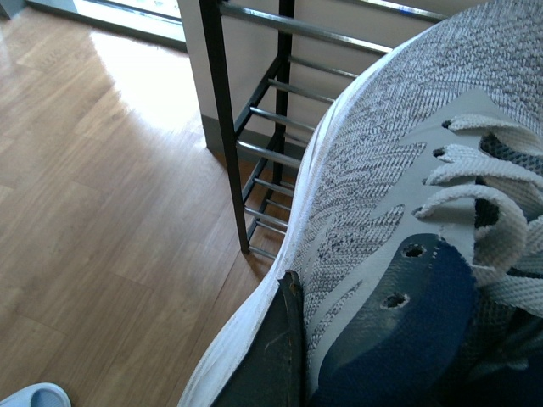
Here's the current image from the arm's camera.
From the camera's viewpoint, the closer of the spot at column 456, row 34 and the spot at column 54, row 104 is the spot at column 456, row 34.
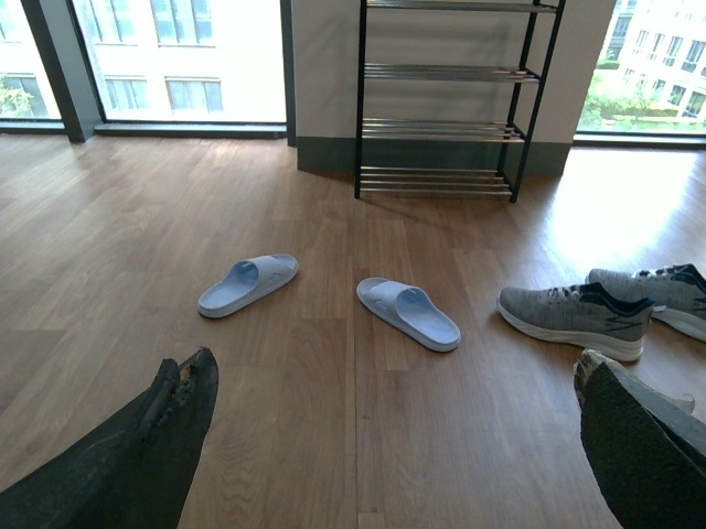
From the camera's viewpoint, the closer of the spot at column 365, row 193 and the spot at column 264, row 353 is the spot at column 264, row 353.
